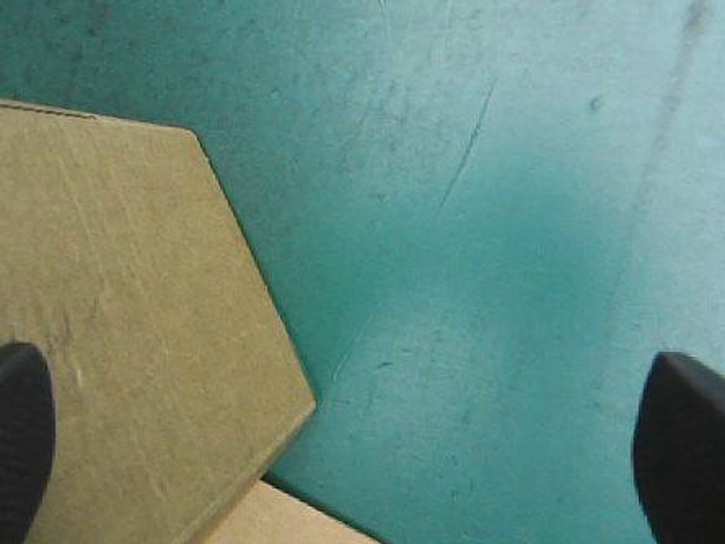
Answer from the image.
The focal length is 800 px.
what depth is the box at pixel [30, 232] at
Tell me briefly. It's 15.1 centimeters away.
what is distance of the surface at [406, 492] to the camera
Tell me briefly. Its depth is about 27.4 centimeters.
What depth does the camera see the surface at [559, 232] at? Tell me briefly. 25.3 centimeters or so.
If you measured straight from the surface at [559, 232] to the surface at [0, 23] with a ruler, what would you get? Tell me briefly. roughly 20.8 centimeters
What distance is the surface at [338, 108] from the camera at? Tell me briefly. 26.1 centimeters or so.
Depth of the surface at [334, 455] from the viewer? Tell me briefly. Looks like 27.7 centimeters.
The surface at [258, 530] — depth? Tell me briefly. That's 28.2 centimeters.
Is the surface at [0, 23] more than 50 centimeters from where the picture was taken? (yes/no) No.
